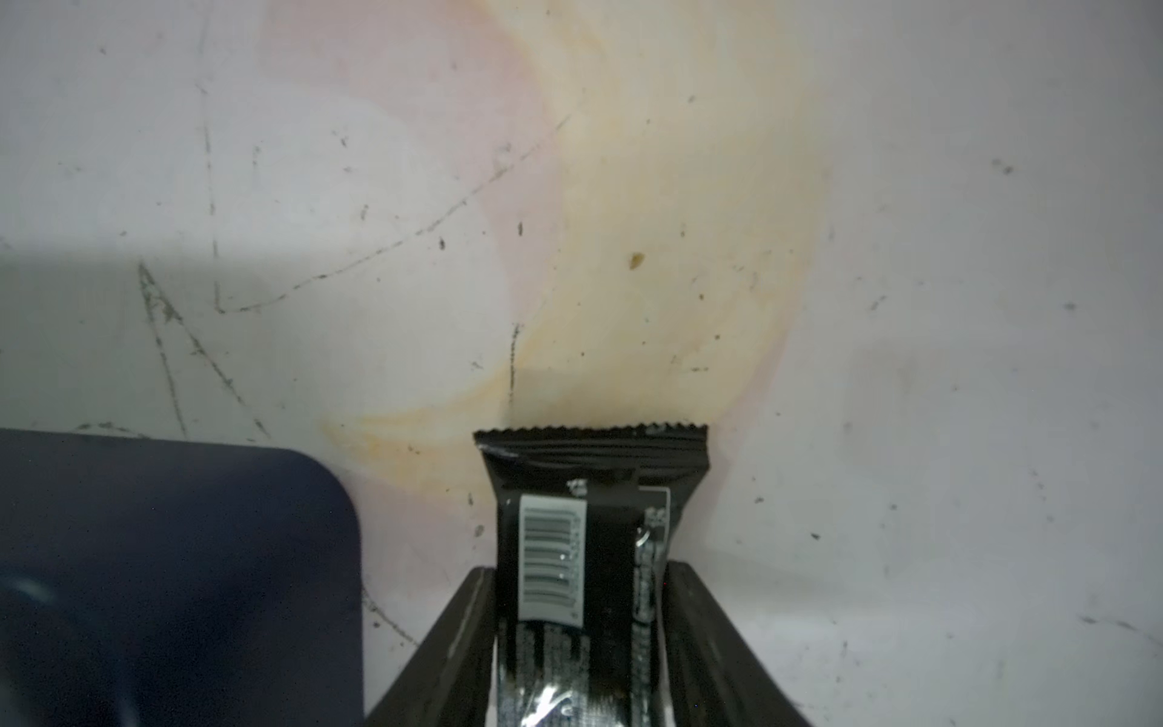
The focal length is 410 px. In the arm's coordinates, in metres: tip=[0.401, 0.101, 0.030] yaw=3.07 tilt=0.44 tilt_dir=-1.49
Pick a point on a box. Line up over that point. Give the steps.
Box: pixel (157, 567)
Spot straight below the gripper: (578, 589)
Gap right in the image ≈ -0.067 m
Gap up in the image ≈ 0.019 m
Image right, in the arm's axes = (cos(yaw), sin(yaw)) = (cos(3.07), sin(3.07)) = (-0.997, 0.072)
Image up, in the arm's axes = (-sin(yaw), cos(yaw)) = (-0.072, -0.997)
Move = gap right · image right + gap up · image up = -0.067 · (-0.997, 0.072) + 0.019 · (-0.072, -0.997) = (0.065, -0.024) m
Target = tip + move = (0.401, 0.101) + (0.065, -0.024) = (0.466, 0.077) m
Distance to move = √(0.065² + (-0.024)²) = 0.069 m
Already lined up (within 0.02 m)? 0.069 ≥ 0.02, so no
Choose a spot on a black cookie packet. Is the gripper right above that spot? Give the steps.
Black cookie packet: pixel (591, 491)
Spot straight below the gripper: (578, 589)
Gap right in the image ≈ 0.003 m
Gap up in the image ≈ 0.024 m
Image right, in the arm's axes = (cos(yaw), sin(yaw)) = (cos(3.07), sin(3.07)) = (-0.997, 0.072)
Image up, in the arm's axes = (-sin(yaw), cos(yaw)) = (-0.072, -0.997)
Move = gap right · image right + gap up · image up = 0.003 · (-0.997, 0.072) + 0.024 · (-0.072, -0.997) = (-0.005, -0.024) m
Target = tip + move = (0.401, 0.101) + (-0.005, -0.024) = (0.396, 0.077) m
Distance to move = √((-0.005)² + (-0.024)²) = 0.025 m
Lined up (within 0.02 m)? 0.025 ≥ 0.02, so no
